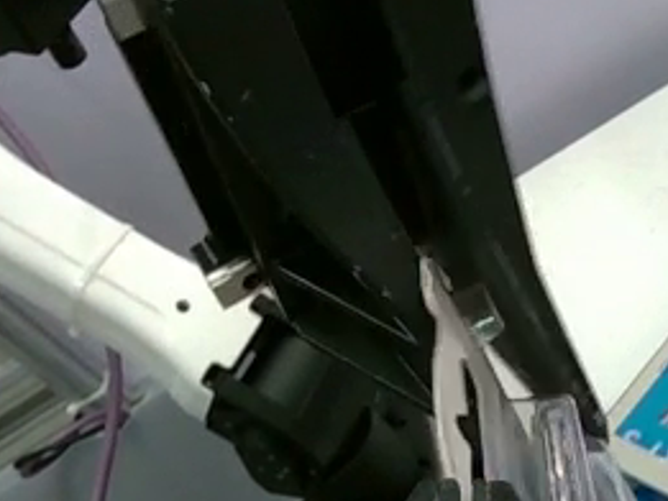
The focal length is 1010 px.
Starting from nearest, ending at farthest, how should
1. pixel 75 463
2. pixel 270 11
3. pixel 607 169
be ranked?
pixel 270 11
pixel 607 169
pixel 75 463

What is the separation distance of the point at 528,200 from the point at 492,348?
0.535m

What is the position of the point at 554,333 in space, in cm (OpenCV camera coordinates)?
(4.6, 1.7, 20.7)

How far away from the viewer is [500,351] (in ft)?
0.707

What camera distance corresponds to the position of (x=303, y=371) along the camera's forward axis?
512 mm

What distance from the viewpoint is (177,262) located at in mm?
530

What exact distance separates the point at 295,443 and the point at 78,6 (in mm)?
259

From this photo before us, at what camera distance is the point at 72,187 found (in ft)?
2.642

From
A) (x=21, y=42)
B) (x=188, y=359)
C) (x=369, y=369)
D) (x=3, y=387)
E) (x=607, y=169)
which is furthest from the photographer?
(x=3, y=387)

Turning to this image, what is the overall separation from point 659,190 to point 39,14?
455mm

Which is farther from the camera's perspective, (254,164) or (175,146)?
(175,146)

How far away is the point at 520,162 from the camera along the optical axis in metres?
0.814

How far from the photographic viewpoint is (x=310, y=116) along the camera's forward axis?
200 millimetres

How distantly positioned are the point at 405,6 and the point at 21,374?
95.5cm

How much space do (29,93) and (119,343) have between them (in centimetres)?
30.3

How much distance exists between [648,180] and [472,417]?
1.668 feet

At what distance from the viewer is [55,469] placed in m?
0.897

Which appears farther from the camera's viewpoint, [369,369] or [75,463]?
[75,463]

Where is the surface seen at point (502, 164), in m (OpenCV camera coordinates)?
(0.035, -0.018, 0.209)

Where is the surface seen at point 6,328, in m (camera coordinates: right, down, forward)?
(-0.274, 0.068, 0.889)

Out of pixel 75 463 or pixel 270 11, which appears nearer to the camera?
pixel 270 11

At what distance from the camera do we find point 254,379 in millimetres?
509

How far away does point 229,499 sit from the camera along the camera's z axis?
712mm
